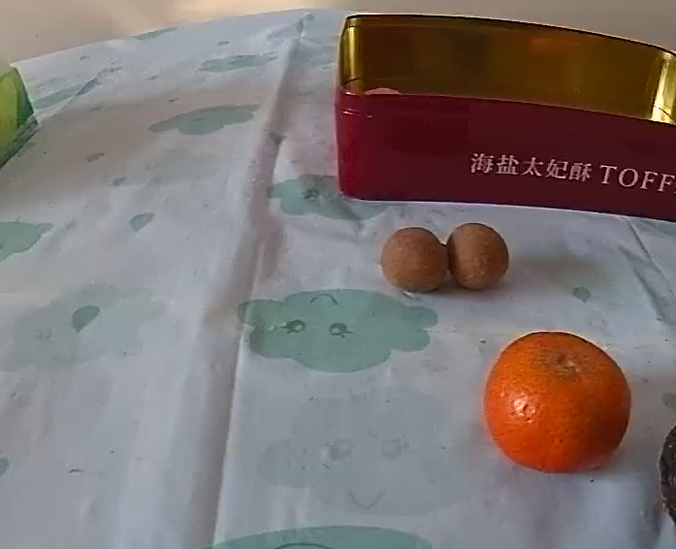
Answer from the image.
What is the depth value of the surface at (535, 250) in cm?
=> 24.2 centimetres.
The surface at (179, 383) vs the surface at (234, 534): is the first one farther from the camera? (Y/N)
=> Y.
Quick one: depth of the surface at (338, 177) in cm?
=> 29.2 centimetres.
